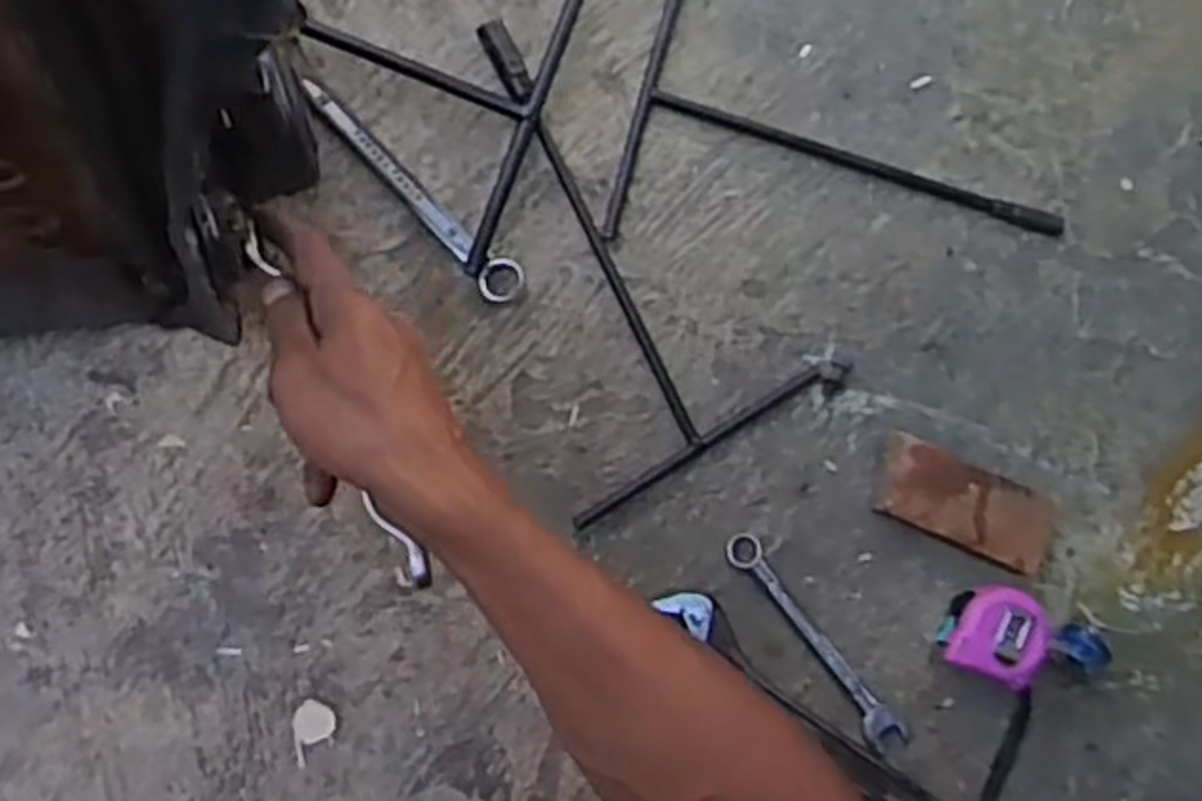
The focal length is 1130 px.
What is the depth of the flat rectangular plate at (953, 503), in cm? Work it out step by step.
Opposite edges: (882, 467), (1050, 543)
Physical span across the view ~ 11.5 cm
Span in the image = sqrt((1050 - 882)**2 + (543 - 467)**2) = 184 px
Depth = focal length * physical span / span in the image = 1130 * 11.5 / 184 = 70.6 cm
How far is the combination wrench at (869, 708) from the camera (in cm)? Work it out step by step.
Opposite edges: (730, 538), (897, 749)
Physical span across the view ~ 16.5 cm
Span in the image = sqrt((897 - 730)**2 + (749 - 538)**2) = 269 px
Depth = focal length * physical span / span in the image = 1130 * 16.5 / 269 = 69.3 cm
